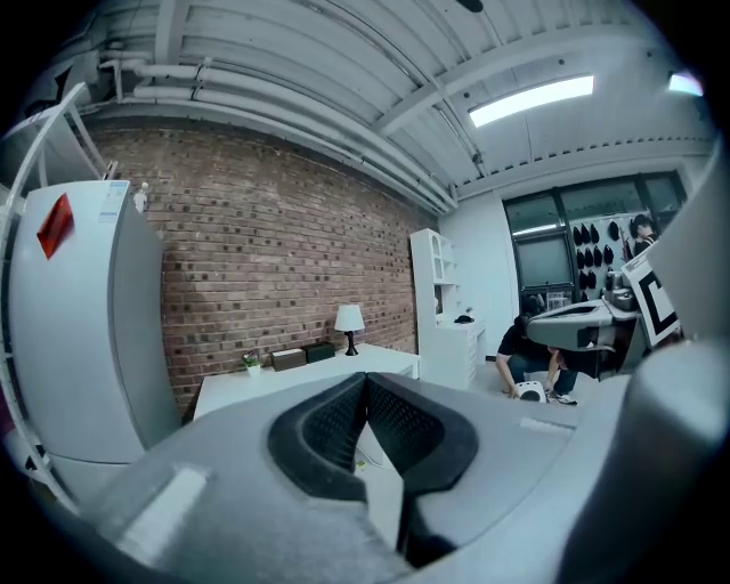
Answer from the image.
Prompt: The point at column 313, row 184 vs the point at column 236, row 291: how much deeper into the scene is the first?
Response: approx. 15 inches

Prompt: What's the range from the camera to the table lamp?
Response: approx. 47 inches

